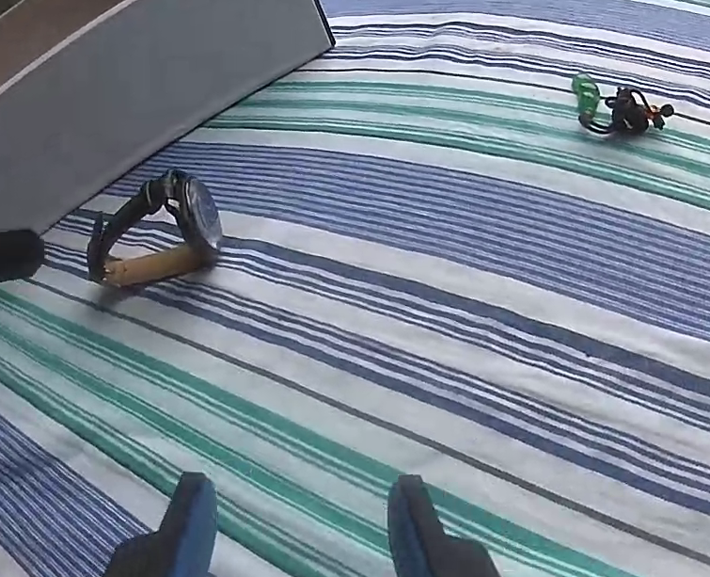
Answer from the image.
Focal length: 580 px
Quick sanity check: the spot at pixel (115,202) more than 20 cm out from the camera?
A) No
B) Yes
B
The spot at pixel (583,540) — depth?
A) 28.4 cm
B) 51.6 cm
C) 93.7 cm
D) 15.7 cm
D
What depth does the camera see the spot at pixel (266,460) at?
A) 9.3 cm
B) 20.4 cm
B
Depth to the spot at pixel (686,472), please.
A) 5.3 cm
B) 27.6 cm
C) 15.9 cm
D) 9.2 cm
C
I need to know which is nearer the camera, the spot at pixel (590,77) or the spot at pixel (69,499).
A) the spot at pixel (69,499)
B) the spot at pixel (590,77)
A
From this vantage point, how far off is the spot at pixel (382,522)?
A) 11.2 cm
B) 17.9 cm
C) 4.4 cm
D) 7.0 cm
B
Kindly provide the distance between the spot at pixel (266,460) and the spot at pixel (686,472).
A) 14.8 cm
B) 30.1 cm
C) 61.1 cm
A
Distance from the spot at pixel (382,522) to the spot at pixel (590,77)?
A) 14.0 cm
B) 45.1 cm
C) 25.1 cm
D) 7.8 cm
C
